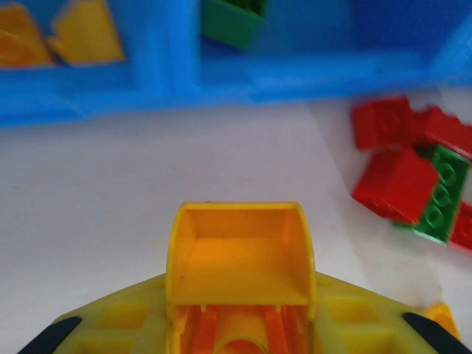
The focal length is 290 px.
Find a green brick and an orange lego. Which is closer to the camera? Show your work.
Green brick: at (436, 223), depth ~ 20.0 cm
Orange lego: at (22, 46), depth ~ 14.3 cm
Compare the depths: 14.3 < 20.0
Answer: orange lego
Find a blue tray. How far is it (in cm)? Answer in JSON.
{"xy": [318, 48], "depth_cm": 20.1}
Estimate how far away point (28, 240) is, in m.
0.16
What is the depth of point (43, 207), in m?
0.17
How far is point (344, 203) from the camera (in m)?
0.21
